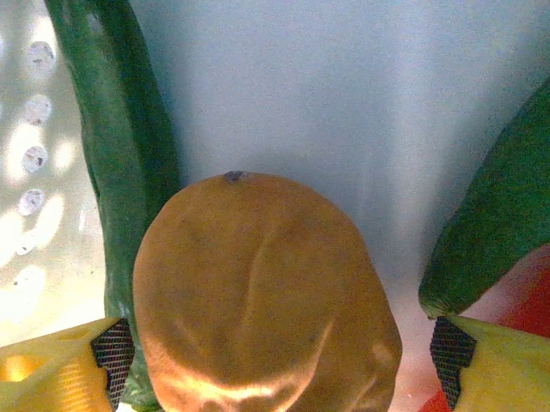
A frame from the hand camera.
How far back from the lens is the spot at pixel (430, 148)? About 9.8cm from the camera.
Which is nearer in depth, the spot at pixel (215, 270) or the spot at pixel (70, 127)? Looks like the spot at pixel (215, 270).
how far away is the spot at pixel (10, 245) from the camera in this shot 10.4cm, roughly.
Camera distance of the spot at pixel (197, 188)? 8.2cm from the camera.
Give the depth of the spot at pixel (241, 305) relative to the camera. The camera is 6.5cm from the spot at pixel (241, 305).
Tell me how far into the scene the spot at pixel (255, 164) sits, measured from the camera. I'd estimate 10.8cm.
